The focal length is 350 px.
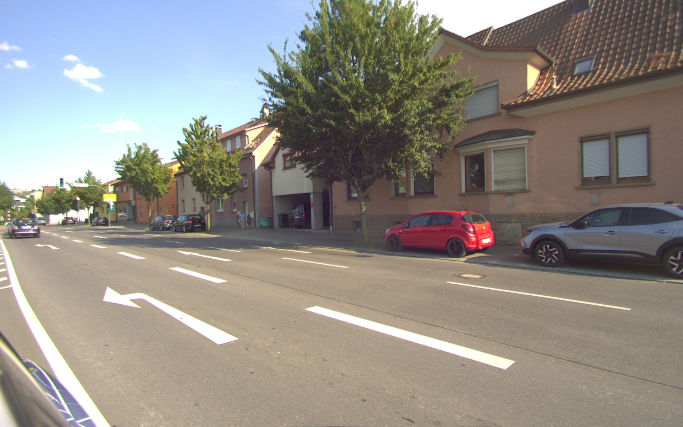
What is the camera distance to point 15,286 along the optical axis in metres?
8.06

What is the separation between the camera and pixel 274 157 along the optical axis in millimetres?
29595

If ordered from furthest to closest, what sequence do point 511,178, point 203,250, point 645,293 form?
point 203,250 > point 511,178 > point 645,293

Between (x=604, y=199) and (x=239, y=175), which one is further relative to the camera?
(x=239, y=175)

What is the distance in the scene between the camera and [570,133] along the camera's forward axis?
11.7 metres

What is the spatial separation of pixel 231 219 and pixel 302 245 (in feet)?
52.3

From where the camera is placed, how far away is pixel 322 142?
14.2 meters

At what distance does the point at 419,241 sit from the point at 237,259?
21.0 feet

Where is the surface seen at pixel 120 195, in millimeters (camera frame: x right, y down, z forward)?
(-36695, -2743, 60416)

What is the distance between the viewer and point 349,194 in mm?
20202

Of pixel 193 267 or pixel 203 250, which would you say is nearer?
pixel 193 267

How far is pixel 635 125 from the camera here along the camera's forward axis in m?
10.4

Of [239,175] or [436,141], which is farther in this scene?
[239,175]

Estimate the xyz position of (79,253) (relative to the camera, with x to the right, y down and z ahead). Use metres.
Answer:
(-11.38, 1.78, 15.72)

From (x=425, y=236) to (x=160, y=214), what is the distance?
4490 cm

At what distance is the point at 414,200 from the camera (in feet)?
53.1

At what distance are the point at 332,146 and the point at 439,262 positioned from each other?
702cm

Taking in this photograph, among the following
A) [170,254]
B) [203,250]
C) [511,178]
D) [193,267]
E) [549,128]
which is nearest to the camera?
[193,267]

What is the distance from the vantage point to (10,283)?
333 inches

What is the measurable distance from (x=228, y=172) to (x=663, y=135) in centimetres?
2360

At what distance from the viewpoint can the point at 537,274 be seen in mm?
8793

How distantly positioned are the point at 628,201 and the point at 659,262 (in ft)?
12.4

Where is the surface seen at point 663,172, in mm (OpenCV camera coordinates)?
(9233, -1094, 9992)
